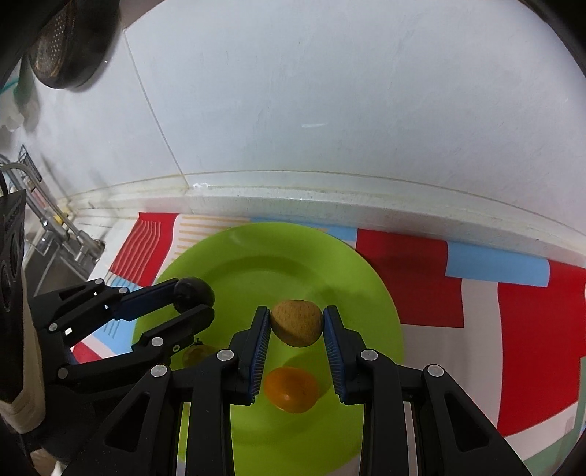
[request] From this vantage point, how far off is the tan speckled fruit at 297,322?
(1) 5.9 centimeters
(2) 18.4 centimeters
(3) 10.4 centimeters
[reply] 3
[request] How far apart are pixel 419,275 and the tan speckled fruit at 297,322 in real space, point to point?
(1) 2.5 centimeters
(2) 7.2 centimeters
(3) 12.2 centimeters
(4) 4.3 centimeters
[reply] 3
[request] How far from the camera would you say pixel 230,329 is?
(1) 16.7 centimeters
(2) 7.9 centimeters
(3) 35.3 centimeters
(4) 3.8 centimeters
[reply] 1
[request] Please report the distance between the lens and pixel 255,360.
(1) 7.6 centimeters
(2) 11.5 centimeters
[reply] 1
[request] How distant is the orange at 292,389 from pixel 323,409?
(1) 3.2 centimeters
(2) 0.7 centimeters
(3) 1.5 centimeters
(4) 6.9 centimeters
[reply] 1
